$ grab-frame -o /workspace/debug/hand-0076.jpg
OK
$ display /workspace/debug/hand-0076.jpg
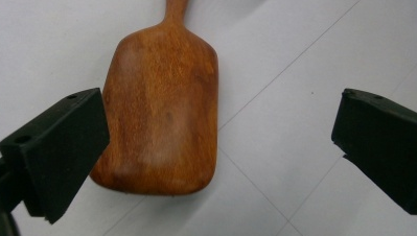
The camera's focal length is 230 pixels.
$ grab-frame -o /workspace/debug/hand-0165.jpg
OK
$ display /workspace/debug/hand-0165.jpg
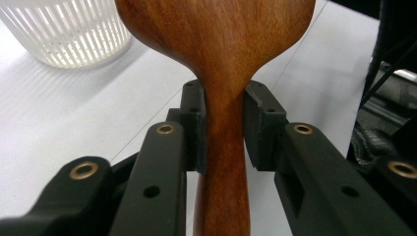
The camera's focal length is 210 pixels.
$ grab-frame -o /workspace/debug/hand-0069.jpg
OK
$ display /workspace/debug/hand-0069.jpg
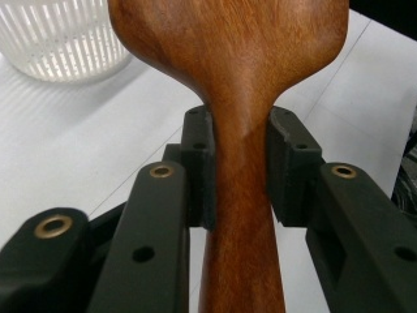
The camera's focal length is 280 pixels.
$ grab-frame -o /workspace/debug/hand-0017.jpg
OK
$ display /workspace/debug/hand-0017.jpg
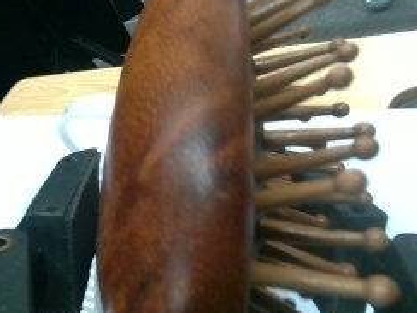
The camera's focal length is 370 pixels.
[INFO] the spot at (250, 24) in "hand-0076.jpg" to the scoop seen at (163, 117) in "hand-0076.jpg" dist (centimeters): 14.8
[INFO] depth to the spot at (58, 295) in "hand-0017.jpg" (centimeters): 7.4
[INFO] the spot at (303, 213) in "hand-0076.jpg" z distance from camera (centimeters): 18.6
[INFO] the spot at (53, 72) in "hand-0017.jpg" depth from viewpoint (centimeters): 138.0
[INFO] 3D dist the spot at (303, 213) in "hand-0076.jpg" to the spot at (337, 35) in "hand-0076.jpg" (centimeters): 18.4
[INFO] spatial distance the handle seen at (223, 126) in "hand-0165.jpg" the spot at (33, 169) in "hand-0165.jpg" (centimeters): 18.7
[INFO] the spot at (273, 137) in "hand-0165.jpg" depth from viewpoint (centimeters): 8.7
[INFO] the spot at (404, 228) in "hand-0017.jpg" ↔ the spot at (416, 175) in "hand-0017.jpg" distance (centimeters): 3.5
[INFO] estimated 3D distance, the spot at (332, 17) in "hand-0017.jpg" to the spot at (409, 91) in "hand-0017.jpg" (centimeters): 108.8
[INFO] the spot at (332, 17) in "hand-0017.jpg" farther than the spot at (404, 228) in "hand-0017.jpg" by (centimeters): 105.6
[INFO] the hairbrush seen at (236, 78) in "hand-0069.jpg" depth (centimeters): 10.5
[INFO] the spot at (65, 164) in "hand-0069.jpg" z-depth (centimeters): 22.5
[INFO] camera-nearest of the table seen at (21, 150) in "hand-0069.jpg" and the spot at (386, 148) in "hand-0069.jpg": table seen at (21, 150) in "hand-0069.jpg"
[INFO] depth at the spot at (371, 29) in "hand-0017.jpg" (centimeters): 117.9
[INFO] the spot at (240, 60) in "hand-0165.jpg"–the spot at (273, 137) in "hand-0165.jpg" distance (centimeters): 4.3
